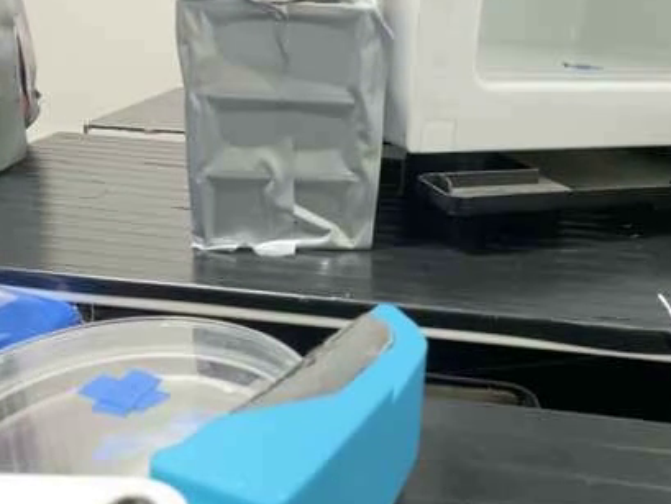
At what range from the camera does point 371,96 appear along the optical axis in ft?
1.050

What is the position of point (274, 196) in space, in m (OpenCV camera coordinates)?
(-0.028, -0.026, 0.335)

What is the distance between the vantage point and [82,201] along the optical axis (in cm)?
41.1

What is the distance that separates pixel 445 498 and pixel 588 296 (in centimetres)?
15.3

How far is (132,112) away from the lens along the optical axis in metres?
0.676

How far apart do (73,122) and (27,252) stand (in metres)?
1.046

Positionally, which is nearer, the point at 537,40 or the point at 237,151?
the point at 237,151

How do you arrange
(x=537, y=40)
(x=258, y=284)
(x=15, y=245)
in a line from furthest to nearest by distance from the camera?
(x=537, y=40), (x=15, y=245), (x=258, y=284)

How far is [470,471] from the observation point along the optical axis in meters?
0.186

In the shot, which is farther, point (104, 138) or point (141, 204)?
point (104, 138)

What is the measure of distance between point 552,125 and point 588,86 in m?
0.030

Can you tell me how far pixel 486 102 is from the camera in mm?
362

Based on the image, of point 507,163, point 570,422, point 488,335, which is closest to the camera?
point 570,422

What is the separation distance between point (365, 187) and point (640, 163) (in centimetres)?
19.9

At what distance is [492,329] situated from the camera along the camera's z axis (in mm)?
286

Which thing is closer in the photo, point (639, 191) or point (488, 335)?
point (488, 335)

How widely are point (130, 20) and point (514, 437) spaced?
1.176 metres

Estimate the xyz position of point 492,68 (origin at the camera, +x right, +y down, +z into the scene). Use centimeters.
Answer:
(9.4, -11.0, 42.3)

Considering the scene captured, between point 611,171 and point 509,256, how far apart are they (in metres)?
0.122

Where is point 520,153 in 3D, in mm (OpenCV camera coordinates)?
(105, -56, 401)

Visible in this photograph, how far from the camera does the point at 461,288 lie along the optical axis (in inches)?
12.09

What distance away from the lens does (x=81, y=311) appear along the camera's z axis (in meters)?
0.318

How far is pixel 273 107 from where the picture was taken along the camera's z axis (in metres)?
0.321
